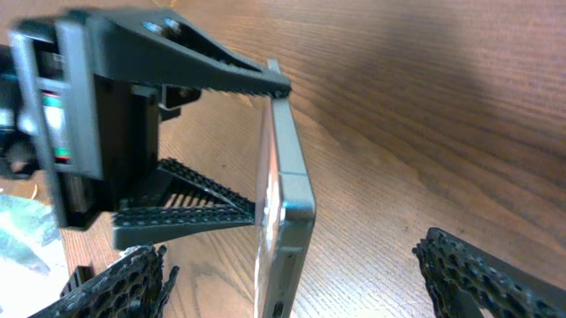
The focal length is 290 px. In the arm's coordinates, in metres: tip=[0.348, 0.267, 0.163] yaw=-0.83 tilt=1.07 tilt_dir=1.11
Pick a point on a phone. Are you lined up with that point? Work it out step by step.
Phone: pixel (286, 212)
Spot straight below the gripper: (402, 297)
Gap right in the image ≈ 0.022 m, ignoring height (the point only appears left of the landing spot because of the viewpoint)
Gap up in the image ≈ 0.004 m
Image right, in the arm's axes = (cos(yaw), sin(yaw)) = (cos(-0.83), sin(-0.83)) = (0.675, -0.738)
Image up, in the arm's axes = (-sin(yaw), cos(yaw)) = (0.738, 0.675)
Move = gap right * image right + gap up * image up = 0.022 * (0.675, -0.738) + 0.004 * (0.738, 0.675) = (0.018, -0.014) m
New position = tip + move = (0.348, 0.267) + (0.018, -0.014) = (0.366, 0.253) m
Length of the move = sqrt(0.018^2 + (-0.014)^2) = 0.023 m
Lined up (within 0.02 m)? 0.023 >= 0.02, so no
